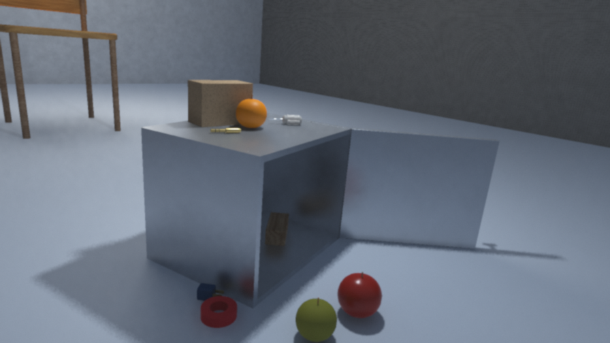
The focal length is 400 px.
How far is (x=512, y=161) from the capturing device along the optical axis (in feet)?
6.570

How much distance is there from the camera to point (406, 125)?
9.213 feet

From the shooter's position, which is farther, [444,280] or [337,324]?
[444,280]

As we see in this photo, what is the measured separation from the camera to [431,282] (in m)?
0.857

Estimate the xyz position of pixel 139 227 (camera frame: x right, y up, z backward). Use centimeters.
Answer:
(-41.6, -14.1, -99.7)

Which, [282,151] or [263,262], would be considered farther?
[263,262]

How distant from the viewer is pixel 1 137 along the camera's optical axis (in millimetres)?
1697

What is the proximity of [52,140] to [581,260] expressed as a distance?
1.958 meters

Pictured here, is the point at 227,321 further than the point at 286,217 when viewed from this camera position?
No

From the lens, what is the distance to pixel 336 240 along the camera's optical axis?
1.013 m

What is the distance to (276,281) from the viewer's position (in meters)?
0.794

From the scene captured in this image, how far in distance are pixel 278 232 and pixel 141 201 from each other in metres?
0.475

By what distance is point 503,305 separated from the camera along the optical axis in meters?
0.798

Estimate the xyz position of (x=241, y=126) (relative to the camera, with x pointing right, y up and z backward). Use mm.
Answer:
(-138, 97, -860)

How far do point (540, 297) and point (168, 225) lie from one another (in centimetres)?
78.7

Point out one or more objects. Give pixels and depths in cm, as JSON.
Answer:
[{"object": "block", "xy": [276, 229], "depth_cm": 93.6}, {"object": "screwdriver", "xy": [290, 120], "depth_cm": 91.7}, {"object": "box", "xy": [216, 101], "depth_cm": 82.7}, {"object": "charger", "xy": [207, 291], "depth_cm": 72.6}]

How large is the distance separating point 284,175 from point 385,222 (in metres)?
0.292

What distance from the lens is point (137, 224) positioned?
101.4cm
